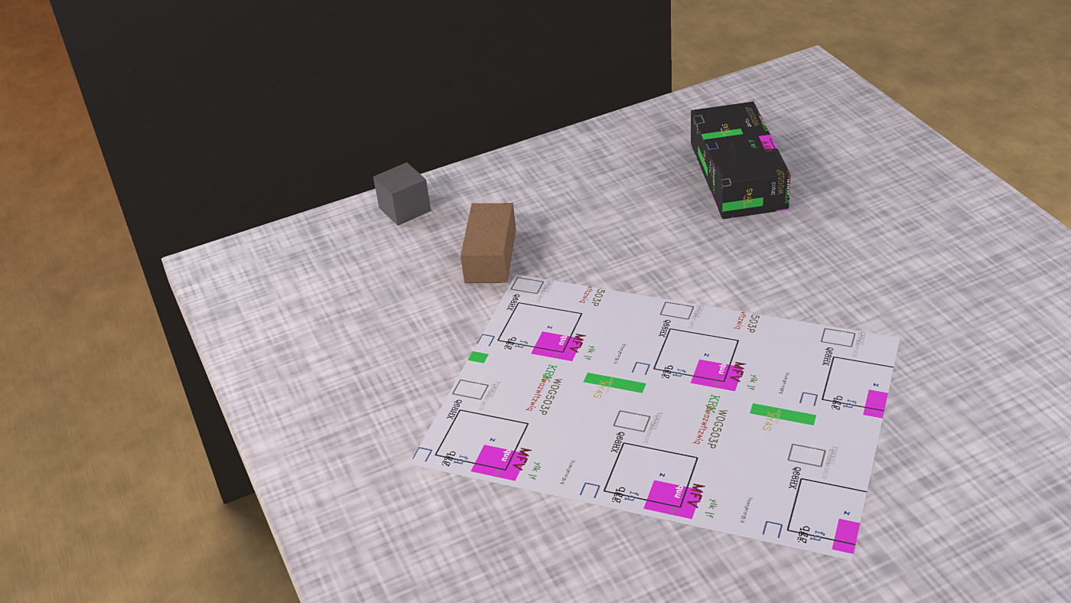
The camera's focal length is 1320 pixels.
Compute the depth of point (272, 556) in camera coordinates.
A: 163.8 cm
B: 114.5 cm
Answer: A
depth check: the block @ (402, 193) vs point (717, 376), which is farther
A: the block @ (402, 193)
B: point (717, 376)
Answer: A
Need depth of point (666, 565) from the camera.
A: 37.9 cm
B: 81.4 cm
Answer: B
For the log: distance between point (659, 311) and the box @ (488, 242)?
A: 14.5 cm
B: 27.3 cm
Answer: A
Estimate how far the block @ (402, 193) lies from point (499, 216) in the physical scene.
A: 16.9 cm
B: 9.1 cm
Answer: B
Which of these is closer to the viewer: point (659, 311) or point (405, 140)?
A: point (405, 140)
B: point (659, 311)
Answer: B
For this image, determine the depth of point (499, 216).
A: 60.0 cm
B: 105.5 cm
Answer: B
